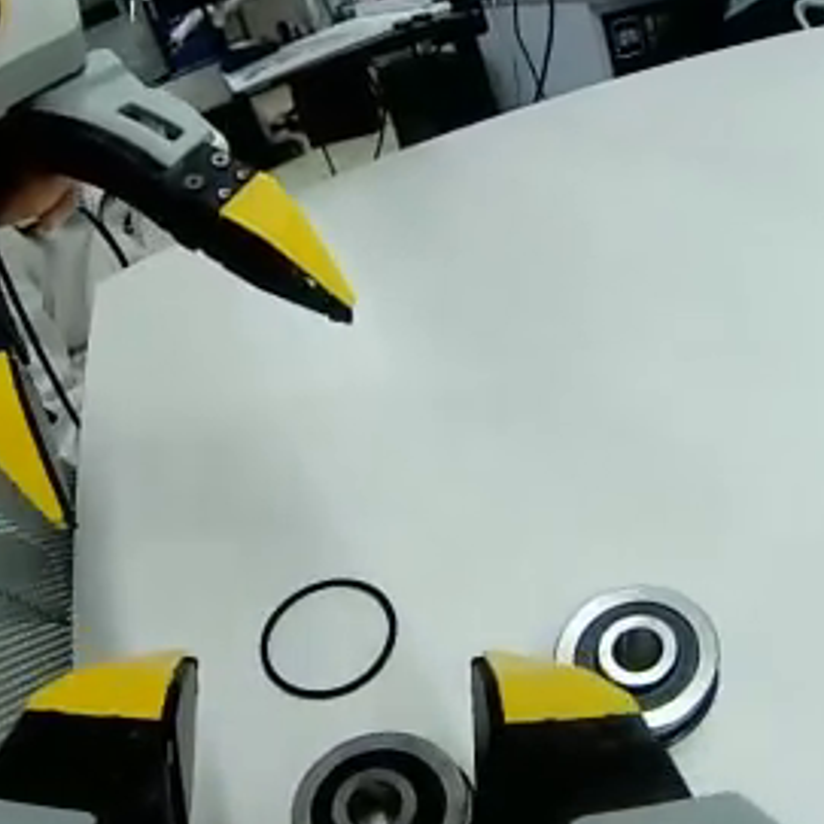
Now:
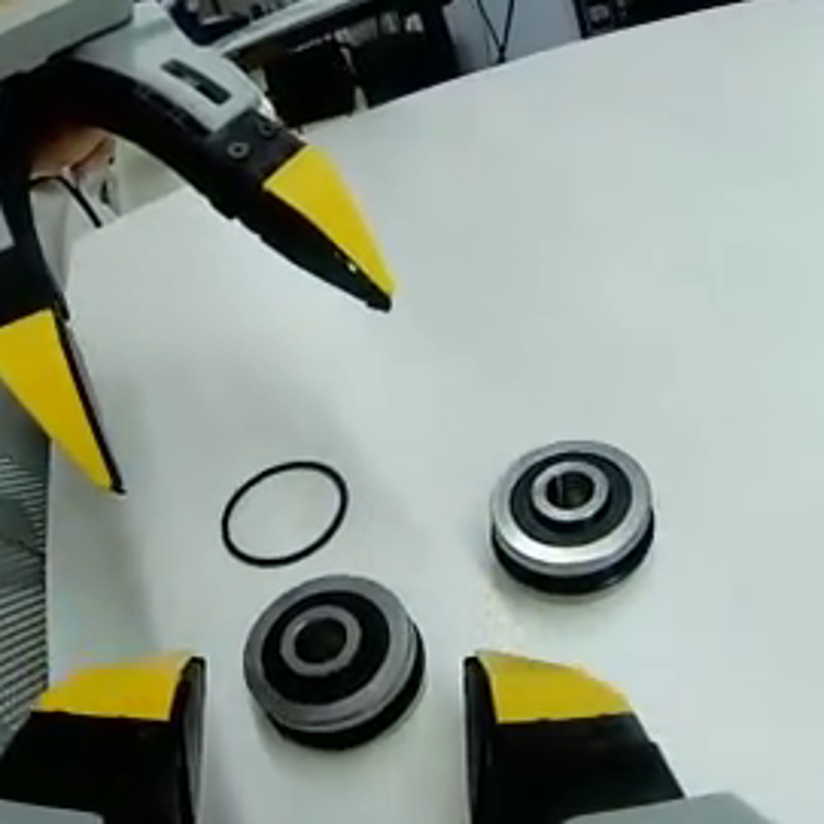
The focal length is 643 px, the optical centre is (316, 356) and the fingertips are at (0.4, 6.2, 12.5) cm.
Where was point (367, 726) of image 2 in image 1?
out of view
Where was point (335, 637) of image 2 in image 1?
[390, 802]
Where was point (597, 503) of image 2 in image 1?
[666, 663]
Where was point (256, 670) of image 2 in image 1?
out of view
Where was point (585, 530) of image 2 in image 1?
[654, 689]
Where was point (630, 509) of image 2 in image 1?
[699, 661]
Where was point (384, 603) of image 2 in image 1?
[439, 766]
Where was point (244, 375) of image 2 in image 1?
[277, 461]
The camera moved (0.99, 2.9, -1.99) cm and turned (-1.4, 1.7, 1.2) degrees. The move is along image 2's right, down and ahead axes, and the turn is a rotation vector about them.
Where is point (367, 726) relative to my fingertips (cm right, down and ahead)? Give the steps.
In image 1: out of view, so can't triangulate
Depth ≈ 12.4 cm
Right of the camera ≈ 1.1 cm
Down from the camera ≈ 8.1 cm
From the fingertips = (right, down, depth) - fingertips = (1.1, 8.1, 12.4) - (0.4, 6.2, 12.5) = (0.7, 1.9, -0.1) cm
Between the fingers? no
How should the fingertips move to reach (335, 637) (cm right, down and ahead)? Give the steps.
In image 1: (390, 802)
Lens distortion: too large to triangulate
Depth ≈ 13.7 cm
Right of the camera ≈ 0.5 cm
Down from the camera ≈ 6.4 cm
From the fingertips = (right, down, depth) - fingertips = (0.5, 6.4, 13.7) - (0.4, 6.2, 12.5) = (0.1, 0.2, 1.2) cm
Between the fingers? maybe
